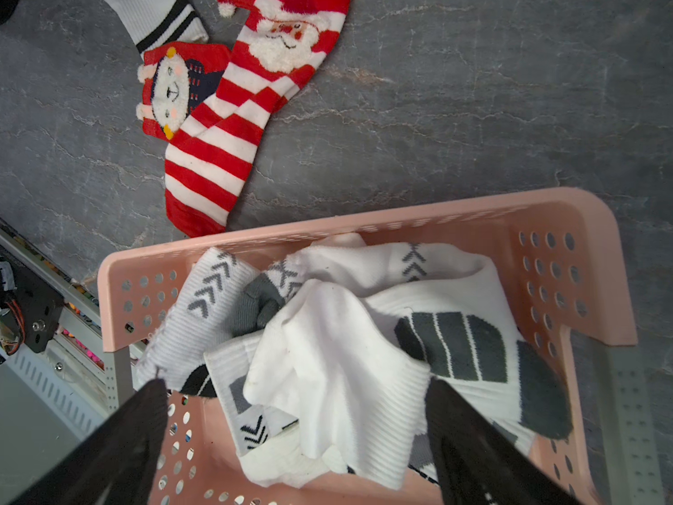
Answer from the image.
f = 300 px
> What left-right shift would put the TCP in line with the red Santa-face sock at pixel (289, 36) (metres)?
0.005m left
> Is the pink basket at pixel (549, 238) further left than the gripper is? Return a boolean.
False
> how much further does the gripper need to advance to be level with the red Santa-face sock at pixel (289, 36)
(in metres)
Roughly 0.223m
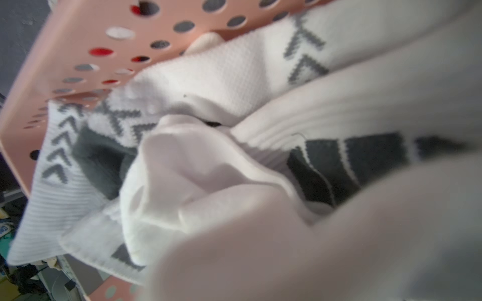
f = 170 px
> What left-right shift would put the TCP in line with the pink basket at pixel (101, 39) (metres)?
0.051m left
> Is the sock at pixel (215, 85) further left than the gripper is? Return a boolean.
True
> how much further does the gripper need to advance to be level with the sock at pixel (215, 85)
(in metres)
Roughly 0.009m
